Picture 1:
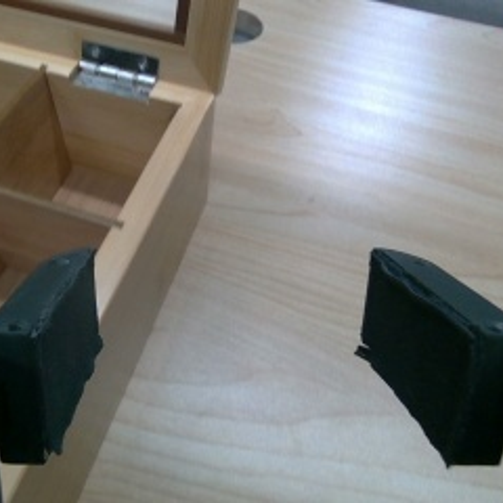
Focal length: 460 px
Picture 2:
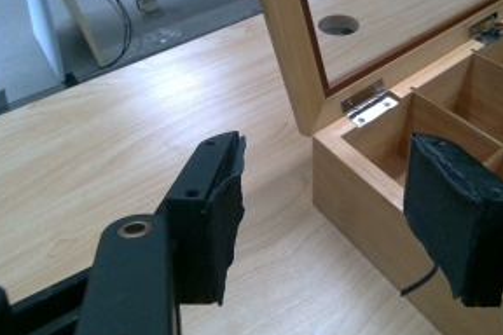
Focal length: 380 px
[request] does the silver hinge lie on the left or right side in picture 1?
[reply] left
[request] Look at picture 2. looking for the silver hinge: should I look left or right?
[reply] right
